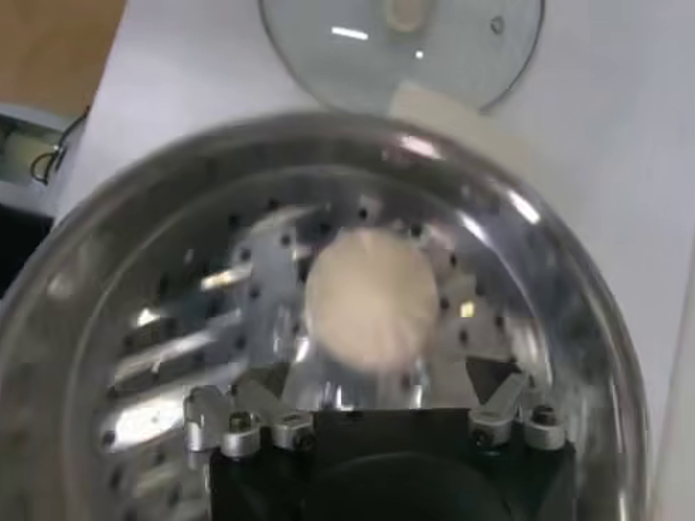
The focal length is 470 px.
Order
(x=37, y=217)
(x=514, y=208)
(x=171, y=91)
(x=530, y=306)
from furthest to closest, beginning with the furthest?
(x=37, y=217)
(x=171, y=91)
(x=530, y=306)
(x=514, y=208)

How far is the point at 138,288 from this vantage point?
0.276m

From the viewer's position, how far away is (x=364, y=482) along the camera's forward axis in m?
0.129

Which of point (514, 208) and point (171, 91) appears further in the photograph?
point (171, 91)

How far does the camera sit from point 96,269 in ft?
0.806

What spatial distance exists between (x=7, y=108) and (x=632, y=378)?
1.155 meters

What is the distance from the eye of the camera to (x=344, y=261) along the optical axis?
253 mm

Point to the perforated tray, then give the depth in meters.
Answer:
[196, 354], 0.274 meters

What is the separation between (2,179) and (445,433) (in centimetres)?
114.5

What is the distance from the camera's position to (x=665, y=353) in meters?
0.443

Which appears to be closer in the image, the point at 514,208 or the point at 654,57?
the point at 514,208

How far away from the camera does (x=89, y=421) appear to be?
0.262 metres

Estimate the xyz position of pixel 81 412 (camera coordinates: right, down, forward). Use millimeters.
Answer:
(-147, 84, 260)

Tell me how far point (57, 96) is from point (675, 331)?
53.26 inches

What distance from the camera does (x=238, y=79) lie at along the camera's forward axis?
45.5 centimetres

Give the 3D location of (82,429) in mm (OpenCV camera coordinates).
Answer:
(-146, 94, 260)

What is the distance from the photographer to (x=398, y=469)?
13.2 cm

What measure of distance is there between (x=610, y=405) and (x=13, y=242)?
0.946m
